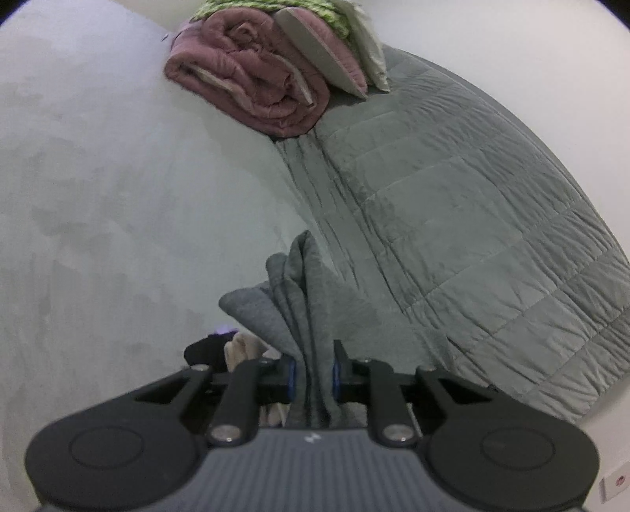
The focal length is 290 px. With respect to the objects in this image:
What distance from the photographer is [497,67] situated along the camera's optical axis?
27.71 inches

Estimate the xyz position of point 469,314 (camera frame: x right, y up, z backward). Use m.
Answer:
(0.287, -0.071, -0.479)

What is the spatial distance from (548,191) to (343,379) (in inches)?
27.61

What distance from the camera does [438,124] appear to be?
0.69m

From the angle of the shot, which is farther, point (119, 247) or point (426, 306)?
point (426, 306)

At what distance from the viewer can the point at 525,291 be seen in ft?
1.47

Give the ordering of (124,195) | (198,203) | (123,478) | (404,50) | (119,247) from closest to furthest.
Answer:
1. (123,478)
2. (119,247)
3. (124,195)
4. (198,203)
5. (404,50)

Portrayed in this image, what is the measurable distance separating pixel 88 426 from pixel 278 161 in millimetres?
809

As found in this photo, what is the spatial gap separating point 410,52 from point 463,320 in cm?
116.8

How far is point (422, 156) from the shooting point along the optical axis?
0.66m

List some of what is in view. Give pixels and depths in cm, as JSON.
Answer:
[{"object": "pale wall", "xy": [98, 197], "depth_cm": 24.6}, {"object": "grey quilted cover", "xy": [453, 220], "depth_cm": 56.3}, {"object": "grey garment", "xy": [302, 300], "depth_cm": 14.3}, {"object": "rolled pink blanket", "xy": [256, 82], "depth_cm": 70.6}]

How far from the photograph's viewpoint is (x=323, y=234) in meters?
0.65

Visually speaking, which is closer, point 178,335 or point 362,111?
point 178,335

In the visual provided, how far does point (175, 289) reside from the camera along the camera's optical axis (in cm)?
27.7

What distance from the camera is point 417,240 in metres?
0.58

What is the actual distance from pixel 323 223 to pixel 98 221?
1.658 ft

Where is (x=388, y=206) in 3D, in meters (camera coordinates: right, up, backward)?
(0.172, 0.156, -0.638)

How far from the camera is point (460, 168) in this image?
1.996ft
